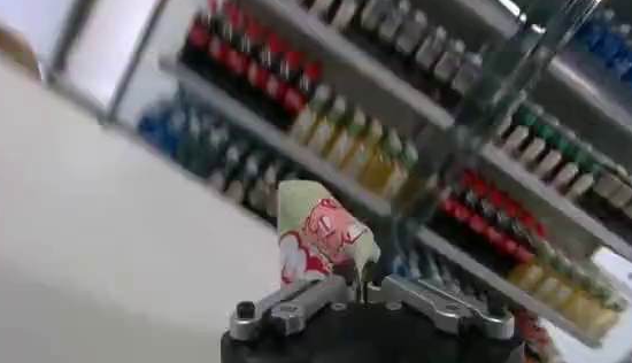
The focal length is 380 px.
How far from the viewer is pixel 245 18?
50.08 inches

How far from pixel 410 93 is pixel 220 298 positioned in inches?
37.55

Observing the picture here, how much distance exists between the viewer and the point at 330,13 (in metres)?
1.181

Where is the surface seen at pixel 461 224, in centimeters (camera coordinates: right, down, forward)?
(52.1, 15.4, 133.1)

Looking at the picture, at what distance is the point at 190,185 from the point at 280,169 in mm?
876

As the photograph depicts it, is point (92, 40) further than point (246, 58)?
Yes

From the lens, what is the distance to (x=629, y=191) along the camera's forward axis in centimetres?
125.3

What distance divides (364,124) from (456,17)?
51.5cm

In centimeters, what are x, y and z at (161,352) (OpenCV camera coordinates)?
(-12.6, 14.0, 31.8)

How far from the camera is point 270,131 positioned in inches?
48.19

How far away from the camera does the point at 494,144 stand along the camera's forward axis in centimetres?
127.4

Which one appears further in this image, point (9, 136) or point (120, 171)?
point (120, 171)

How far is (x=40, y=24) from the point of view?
1829 millimetres

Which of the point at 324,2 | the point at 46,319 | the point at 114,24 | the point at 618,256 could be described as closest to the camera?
the point at 46,319

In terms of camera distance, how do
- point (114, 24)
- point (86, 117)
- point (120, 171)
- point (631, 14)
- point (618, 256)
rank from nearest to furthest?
point (120, 171), point (86, 117), point (631, 14), point (618, 256), point (114, 24)

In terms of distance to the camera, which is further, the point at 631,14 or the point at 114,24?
the point at 114,24

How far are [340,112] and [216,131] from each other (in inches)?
17.12

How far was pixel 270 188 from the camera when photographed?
4.261 feet

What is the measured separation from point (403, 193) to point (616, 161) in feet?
3.245

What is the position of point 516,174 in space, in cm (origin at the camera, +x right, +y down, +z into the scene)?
(67.6, -2.5, 123.8)

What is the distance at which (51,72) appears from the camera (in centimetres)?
187.0

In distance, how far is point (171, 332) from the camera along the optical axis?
0.338 metres

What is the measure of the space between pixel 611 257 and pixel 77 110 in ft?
6.414
